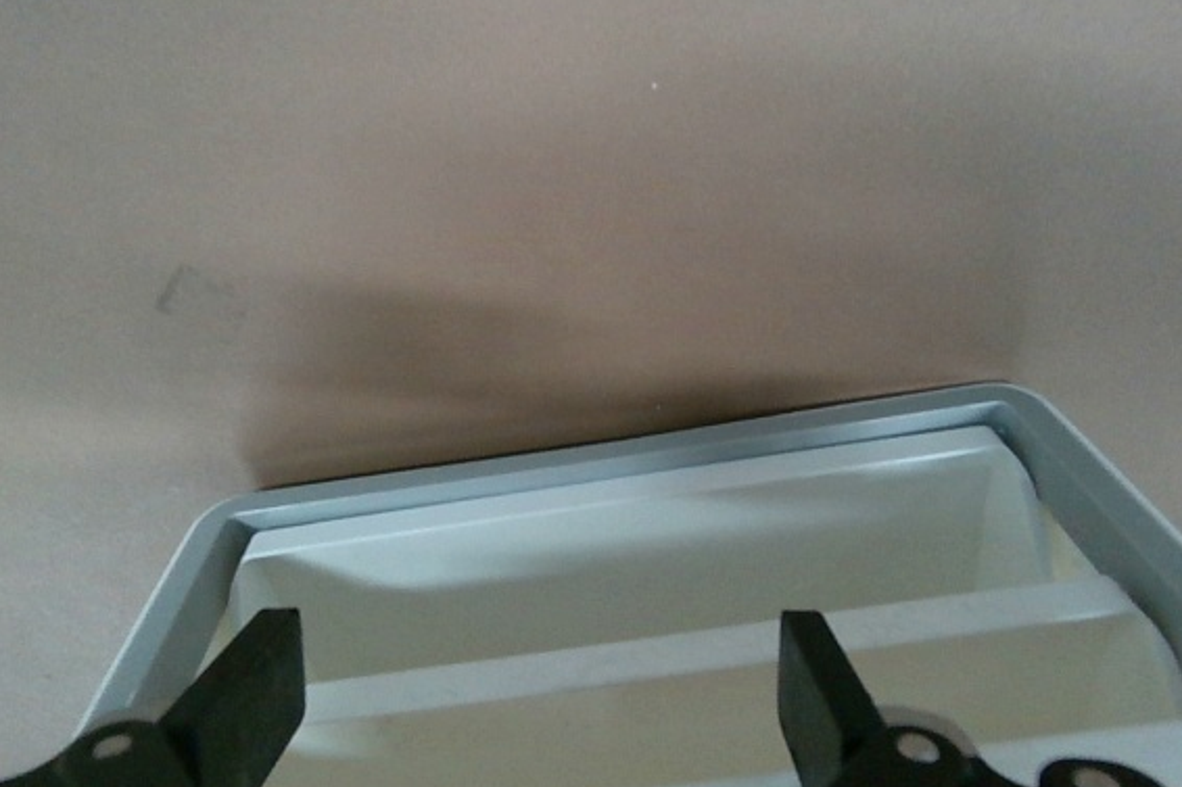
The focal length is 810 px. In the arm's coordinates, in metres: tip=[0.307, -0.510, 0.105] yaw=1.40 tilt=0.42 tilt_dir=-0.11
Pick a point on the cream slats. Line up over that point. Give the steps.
Cream slats: pixel (708, 646)
Going straight down, the gripper lands at: (549, 369)
Offset right in the picture: about 0.041 m
Offset up in the picture: about -0.032 m
Picture right, in the arm's axes = (cos(yaw), sin(yaw)) = (cos(1.40), sin(1.40)) = (0.170, 0.985)
Picture up, in the arm's axes = (-sin(yaw), cos(yaw)) = (-0.985, 0.170)
Move = offset right * picture right + offset up * picture up = 0.041 * (0.170, 0.985) + (-0.032) * (-0.985, 0.170) = (0.038, 0.035) m
Target = tip + move = (0.307, -0.510) + (0.038, 0.035) = (0.345, -0.475) m
Distance to move = sqrt(0.038^2 + 0.035^2) = 0.052 m
Lined up before the move (within 0.02 m)? 0.052 >= 0.02, so no
